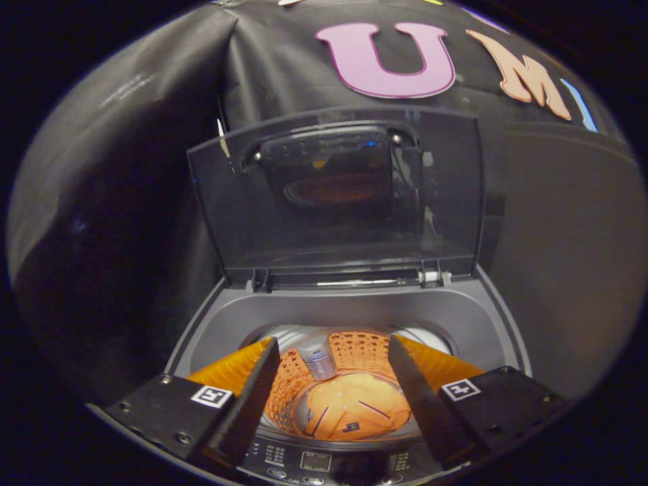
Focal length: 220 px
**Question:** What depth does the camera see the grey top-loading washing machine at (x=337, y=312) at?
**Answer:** approximately 9.2in

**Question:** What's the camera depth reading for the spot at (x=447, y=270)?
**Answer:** approximately 9.2in

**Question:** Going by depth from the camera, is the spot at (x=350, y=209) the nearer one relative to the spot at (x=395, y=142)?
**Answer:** no

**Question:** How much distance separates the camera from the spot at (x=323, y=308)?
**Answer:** approximately 9.3in

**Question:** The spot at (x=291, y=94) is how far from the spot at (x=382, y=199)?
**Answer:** approximately 15.4in

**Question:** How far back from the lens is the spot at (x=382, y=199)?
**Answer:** approximately 8.5in

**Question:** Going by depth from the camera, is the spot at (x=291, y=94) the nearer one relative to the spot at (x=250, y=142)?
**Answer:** no

